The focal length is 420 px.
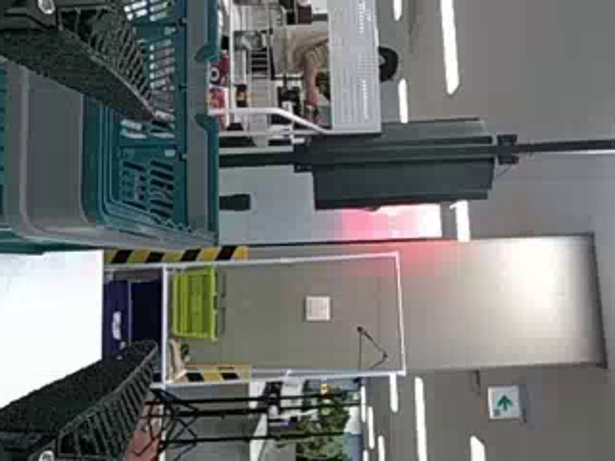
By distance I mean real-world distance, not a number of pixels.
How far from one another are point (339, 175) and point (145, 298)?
1152mm

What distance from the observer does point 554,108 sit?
2.591m

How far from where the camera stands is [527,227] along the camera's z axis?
2.913m

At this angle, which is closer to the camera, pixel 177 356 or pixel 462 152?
pixel 462 152

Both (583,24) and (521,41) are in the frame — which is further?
(521,41)

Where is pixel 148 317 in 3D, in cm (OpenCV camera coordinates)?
(-78.0, 43.2, 209.1)

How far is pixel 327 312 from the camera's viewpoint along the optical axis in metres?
2.243

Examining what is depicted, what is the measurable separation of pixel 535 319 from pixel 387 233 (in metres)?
0.918

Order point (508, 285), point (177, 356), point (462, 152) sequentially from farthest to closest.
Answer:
point (508, 285) > point (177, 356) > point (462, 152)

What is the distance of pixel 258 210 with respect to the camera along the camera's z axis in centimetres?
237.1

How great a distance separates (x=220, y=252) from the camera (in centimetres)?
233.2

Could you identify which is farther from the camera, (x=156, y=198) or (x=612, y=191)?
(x=612, y=191)

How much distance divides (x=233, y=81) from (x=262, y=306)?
4.050 ft

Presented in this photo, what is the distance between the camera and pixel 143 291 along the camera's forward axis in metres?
2.048

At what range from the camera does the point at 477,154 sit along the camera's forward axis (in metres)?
1.539

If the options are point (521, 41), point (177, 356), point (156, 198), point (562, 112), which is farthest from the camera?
point (521, 41)

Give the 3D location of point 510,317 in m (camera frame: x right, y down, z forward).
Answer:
(1.093, 0.472, 2.197)

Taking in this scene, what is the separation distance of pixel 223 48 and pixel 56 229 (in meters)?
1.599

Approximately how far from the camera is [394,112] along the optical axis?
20.015ft

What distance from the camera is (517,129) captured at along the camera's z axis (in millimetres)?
3029

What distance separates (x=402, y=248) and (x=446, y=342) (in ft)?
1.817

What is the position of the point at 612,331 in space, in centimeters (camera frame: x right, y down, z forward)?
(158.4, 52.6, 208.8)

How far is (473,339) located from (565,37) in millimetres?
1947
